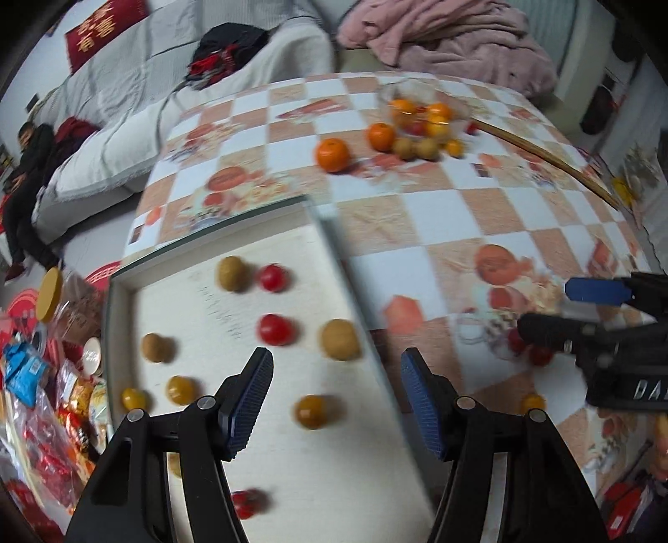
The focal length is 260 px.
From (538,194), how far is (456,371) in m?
0.257

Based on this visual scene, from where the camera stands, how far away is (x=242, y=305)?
7.57 inches

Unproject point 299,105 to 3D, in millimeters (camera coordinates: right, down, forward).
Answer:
(-59, -285, 333)

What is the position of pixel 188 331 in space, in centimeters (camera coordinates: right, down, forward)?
(-12.1, 3.7, 18.4)

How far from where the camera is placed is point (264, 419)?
0.508ft

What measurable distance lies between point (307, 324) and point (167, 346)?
4.74 inches

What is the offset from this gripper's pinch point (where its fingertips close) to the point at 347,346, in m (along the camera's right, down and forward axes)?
(0.007, 0.003, 0.025)

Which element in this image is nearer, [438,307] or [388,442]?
[388,442]

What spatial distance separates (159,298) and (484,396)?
0.288 meters

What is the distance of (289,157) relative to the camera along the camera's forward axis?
273mm

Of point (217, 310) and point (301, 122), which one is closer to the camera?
point (217, 310)

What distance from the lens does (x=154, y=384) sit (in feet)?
0.540

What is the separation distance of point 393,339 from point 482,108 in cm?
45.2

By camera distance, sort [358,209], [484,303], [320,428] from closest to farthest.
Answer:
[320,428] → [484,303] → [358,209]

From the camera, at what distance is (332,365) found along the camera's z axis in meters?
0.171

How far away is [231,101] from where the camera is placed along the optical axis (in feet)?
1.161

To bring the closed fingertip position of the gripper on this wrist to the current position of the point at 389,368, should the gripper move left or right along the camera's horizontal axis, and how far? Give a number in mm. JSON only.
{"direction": "right", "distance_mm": 37}

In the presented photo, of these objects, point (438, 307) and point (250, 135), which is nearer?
point (438, 307)

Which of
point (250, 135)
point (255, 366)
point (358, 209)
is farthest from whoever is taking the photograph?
point (250, 135)

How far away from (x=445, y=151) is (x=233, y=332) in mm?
308

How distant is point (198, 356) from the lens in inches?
6.89

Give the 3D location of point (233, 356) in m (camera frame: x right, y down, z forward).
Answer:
(-0.076, 0.053, 0.175)

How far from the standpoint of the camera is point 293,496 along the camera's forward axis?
0.130m

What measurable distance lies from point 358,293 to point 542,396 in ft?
0.608

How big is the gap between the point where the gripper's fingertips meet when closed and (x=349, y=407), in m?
0.055

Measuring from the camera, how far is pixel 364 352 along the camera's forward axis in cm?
17.4

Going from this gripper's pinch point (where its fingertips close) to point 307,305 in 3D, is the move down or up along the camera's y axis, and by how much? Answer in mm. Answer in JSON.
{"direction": "up", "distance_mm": 19}
